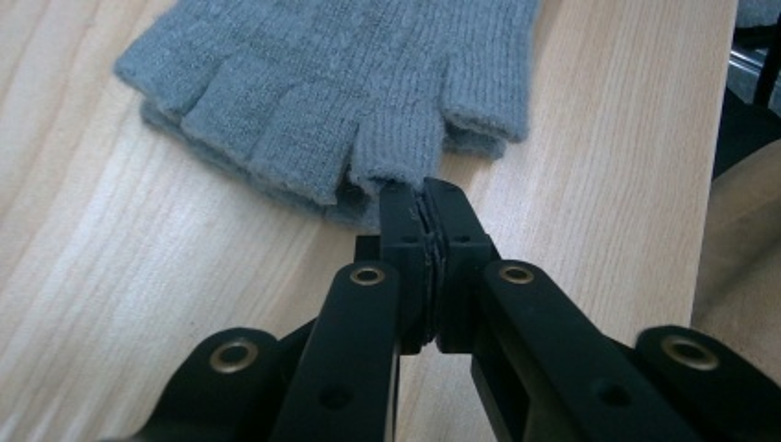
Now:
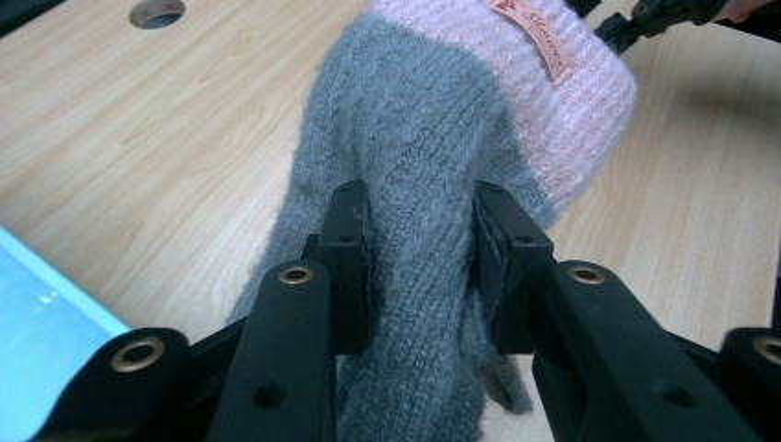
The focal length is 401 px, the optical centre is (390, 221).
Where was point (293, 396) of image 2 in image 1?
on the gripper
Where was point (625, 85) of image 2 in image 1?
out of view
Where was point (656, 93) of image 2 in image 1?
out of view
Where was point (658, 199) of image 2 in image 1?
out of view
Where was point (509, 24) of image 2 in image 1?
out of view
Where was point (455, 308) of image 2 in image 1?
moved
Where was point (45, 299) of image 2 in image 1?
out of view
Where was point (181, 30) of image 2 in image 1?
out of view
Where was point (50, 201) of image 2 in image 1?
out of view
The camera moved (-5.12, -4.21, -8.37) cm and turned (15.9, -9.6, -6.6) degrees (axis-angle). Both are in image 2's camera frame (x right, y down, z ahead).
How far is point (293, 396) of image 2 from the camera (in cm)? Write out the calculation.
Same point in image 1: it moves with the camera, so can't triangulate
Estimated depth ≈ 4.8 cm
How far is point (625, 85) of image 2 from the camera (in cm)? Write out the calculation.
Same point in image 1: out of view, so can't triangulate
Estimated depth ≈ 10.4 cm
